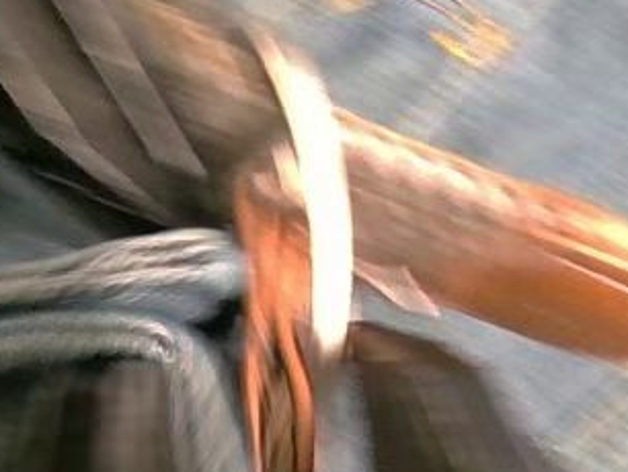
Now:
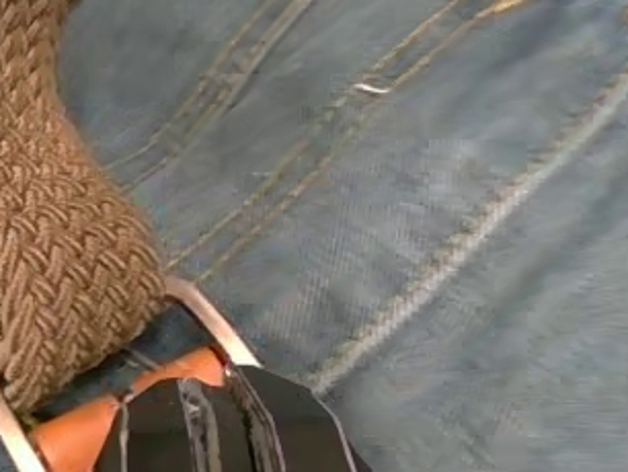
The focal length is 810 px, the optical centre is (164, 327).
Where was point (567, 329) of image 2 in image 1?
hidden
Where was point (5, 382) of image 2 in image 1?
moved
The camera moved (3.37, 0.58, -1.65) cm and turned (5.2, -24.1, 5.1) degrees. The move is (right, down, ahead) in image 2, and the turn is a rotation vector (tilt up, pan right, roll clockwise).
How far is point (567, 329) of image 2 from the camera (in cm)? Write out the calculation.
Match in image 1: hidden, so can't triangulate
Depth by eye ≈ 14.4 cm
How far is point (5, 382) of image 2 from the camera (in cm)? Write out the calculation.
Match in image 1: it moved, so can't triangulate
Depth by eye ≈ 11.4 cm
